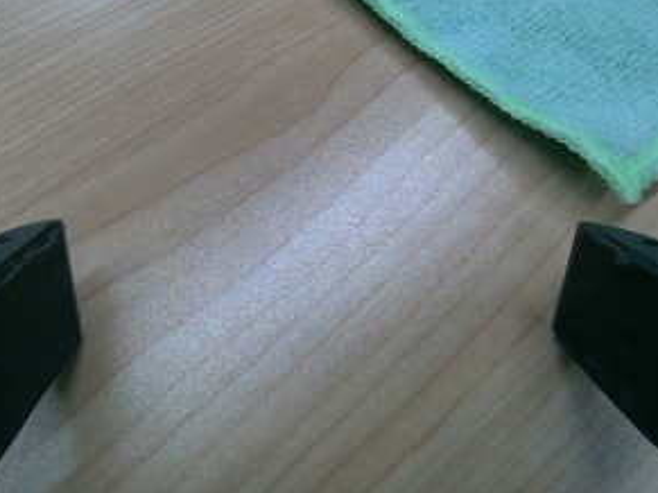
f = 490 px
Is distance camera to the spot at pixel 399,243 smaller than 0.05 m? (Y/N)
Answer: N
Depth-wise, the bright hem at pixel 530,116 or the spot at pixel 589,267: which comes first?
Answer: spot at pixel 589,267
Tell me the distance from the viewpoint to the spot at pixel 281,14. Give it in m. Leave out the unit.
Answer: 0.129
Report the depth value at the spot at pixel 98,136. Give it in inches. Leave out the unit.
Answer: 4.3
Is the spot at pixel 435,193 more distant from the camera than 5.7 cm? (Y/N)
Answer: Y
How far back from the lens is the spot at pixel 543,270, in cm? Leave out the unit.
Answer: 10.7
